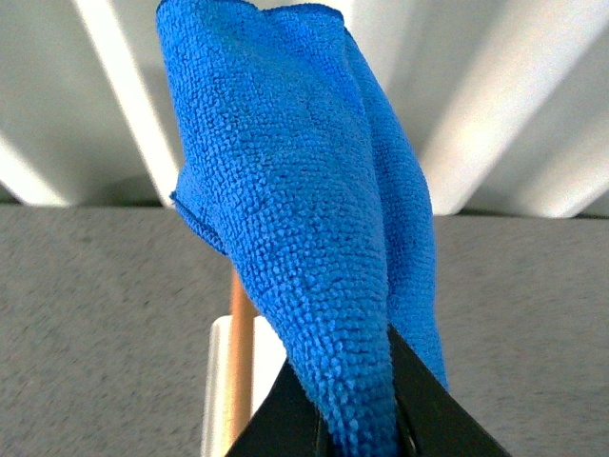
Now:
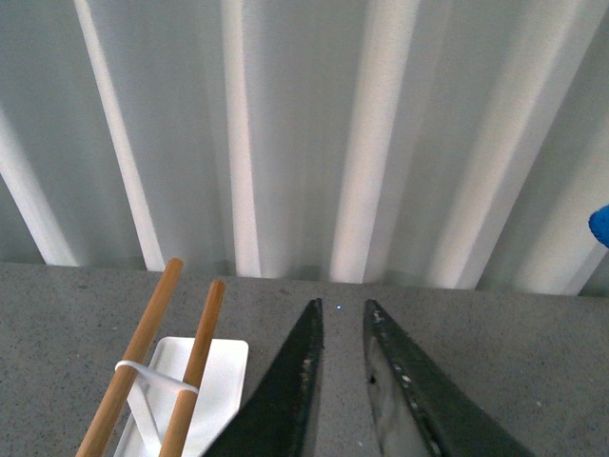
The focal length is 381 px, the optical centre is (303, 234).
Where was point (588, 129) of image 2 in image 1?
out of view
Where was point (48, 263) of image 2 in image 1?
[23, 203]
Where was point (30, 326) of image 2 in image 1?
[33, 306]
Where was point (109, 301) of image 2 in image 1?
[128, 260]
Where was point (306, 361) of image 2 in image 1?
on the gripper
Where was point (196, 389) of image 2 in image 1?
out of view
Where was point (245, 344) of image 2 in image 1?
hidden
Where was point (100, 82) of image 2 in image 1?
out of view
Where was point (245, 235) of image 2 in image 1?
hidden
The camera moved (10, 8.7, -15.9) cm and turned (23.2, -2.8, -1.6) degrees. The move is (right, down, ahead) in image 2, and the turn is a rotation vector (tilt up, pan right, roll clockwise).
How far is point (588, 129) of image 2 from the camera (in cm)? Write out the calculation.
Same point in image 1: out of view, so can't triangulate
Estimated depth ≈ 45.5 cm
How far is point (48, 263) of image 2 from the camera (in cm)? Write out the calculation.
Same point in image 1: (23, 203)
Lens distortion: small
Corrected for the turn = (23, 203) rotated by (-23.2, 2.8, 1.6) degrees = (38, 352)
Shift in y = 352 - 263 = 89 px
Pixels from centre = 352 - 234 = 118 px
Depth = (focal length × move down - pixels from centre × move ahead) / shift = (381 × 8.7 - 118 × (-15.9)) / 89 = (3314.7 - (-1876.2)) / 89 = 5190.9 / 89 = 58.3 cm
